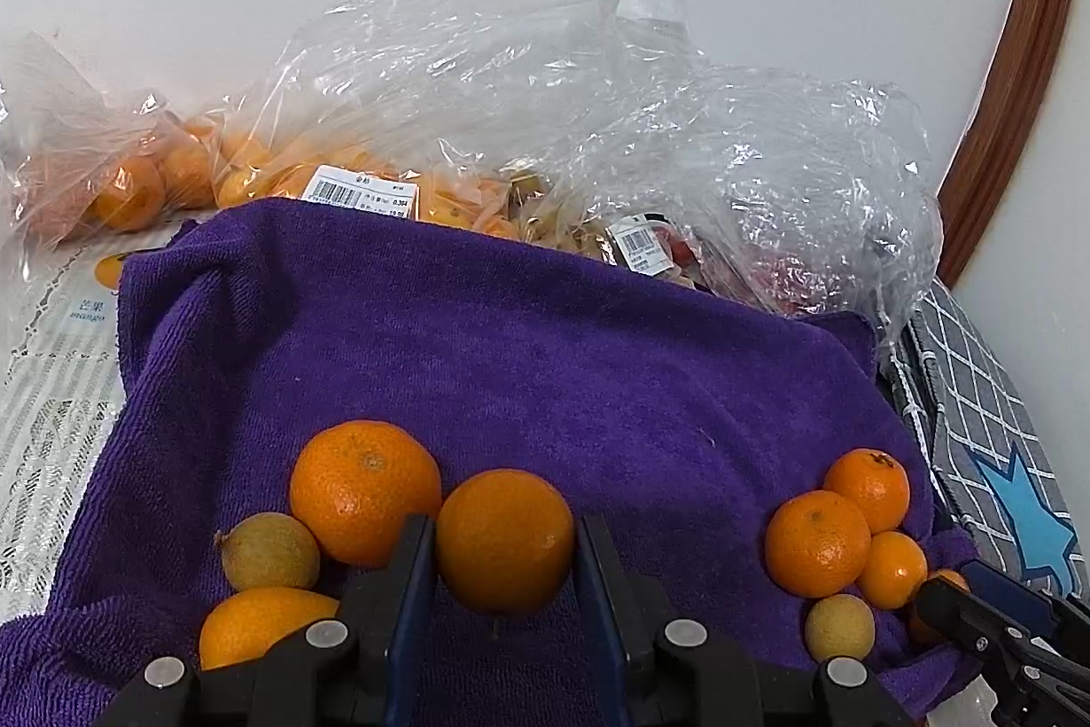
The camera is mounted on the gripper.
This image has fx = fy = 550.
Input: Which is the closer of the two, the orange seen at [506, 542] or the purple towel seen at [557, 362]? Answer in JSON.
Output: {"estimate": "orange"}
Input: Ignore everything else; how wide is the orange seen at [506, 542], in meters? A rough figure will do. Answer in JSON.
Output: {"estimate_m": 0.03}
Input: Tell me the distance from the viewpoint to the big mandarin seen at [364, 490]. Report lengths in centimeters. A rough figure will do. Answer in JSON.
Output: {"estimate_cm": 13}
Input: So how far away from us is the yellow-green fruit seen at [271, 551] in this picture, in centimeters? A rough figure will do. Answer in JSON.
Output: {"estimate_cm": 12}
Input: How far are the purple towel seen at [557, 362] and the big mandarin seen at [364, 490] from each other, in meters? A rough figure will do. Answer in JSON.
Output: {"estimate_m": 0.13}
